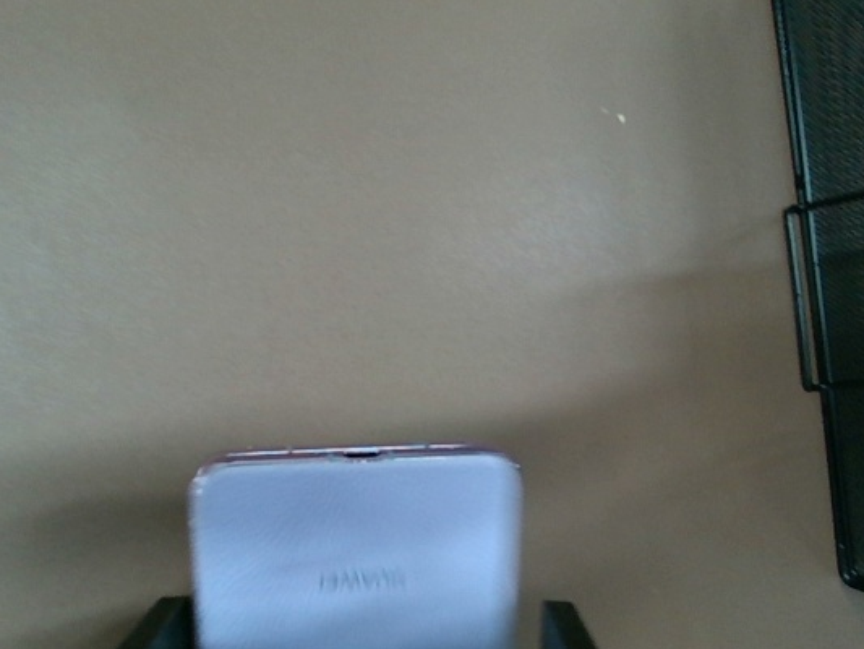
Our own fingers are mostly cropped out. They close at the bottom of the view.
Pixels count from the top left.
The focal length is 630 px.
Query: The white-lilac phone located at (352, 586) within 4.7 cm of the fingers' ends?
a. Yes
b. No
Result: a. Yes
